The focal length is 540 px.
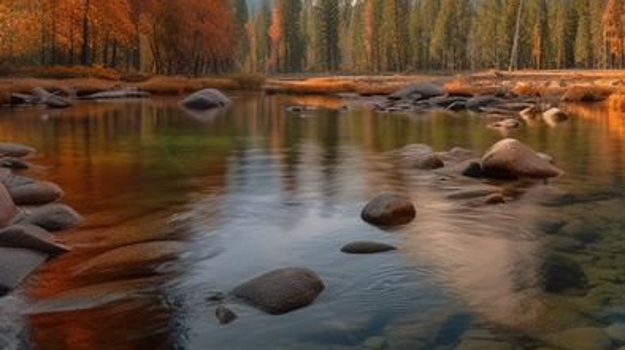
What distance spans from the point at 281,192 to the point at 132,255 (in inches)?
123

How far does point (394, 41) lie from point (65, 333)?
74.2 meters

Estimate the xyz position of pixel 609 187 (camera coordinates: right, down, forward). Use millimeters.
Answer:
(4465, 218, 7505)

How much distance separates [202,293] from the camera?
4.59 m

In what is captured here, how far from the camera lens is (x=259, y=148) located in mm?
13156

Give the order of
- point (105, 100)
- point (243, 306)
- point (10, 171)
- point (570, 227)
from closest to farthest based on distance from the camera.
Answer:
1. point (243, 306)
2. point (570, 227)
3. point (10, 171)
4. point (105, 100)

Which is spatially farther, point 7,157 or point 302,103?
point 302,103

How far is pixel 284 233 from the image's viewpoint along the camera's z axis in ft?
20.5

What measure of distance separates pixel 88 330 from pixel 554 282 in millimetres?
3360

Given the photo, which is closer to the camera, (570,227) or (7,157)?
(570,227)

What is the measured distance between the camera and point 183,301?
4441 millimetres

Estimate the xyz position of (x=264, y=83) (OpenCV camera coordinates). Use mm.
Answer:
(-3708, -8060, 48090)

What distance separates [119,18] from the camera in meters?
30.3

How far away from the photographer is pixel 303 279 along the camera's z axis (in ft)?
14.6

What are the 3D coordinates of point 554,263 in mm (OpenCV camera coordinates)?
(2196, 809, 4687)

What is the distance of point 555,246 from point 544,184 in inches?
124

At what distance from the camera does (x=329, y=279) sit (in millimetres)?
4744

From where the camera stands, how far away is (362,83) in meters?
45.3

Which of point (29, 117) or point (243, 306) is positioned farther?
point (29, 117)

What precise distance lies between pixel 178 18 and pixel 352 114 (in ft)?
70.9

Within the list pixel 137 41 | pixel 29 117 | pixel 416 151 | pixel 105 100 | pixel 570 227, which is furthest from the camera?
pixel 137 41

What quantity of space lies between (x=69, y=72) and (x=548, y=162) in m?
27.0

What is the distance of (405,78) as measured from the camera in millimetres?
52473
